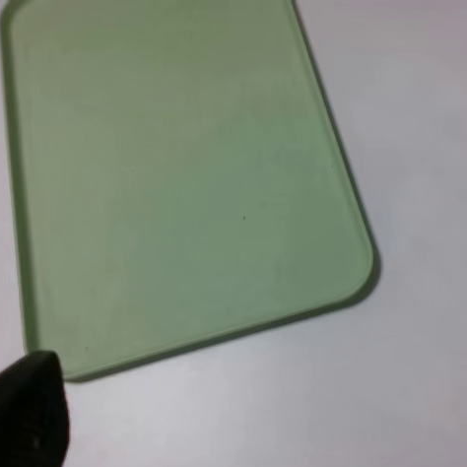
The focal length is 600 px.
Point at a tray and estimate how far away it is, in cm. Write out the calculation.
Position in the image: (182, 177)
Endpoints: (11, 193), (346, 164)
Size in pixels = √((346 - 11)² + (193 - 164)²) = 336 px
Actual size ≈ 27.9 cm
Distance from the camera = focal length × actual size / size in pixels = 600 × 27.9 / 336 = 49.8 cm
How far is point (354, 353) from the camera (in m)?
0.414
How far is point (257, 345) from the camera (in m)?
0.429
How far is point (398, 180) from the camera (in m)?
0.454
